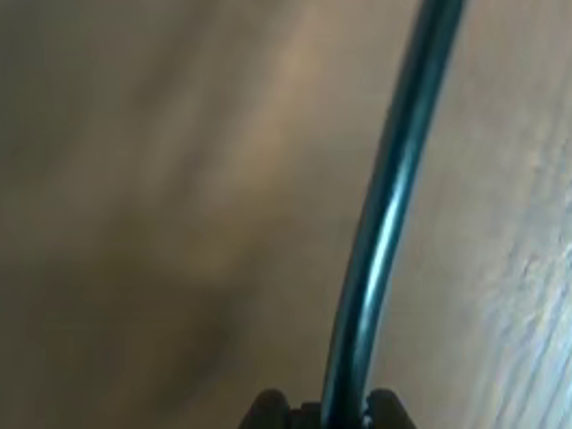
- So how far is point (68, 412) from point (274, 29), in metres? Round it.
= 0.09
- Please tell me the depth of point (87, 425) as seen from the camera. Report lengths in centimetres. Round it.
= 15
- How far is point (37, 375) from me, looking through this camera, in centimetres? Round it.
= 15
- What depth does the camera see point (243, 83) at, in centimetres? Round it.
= 14
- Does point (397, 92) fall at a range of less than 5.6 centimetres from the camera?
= no
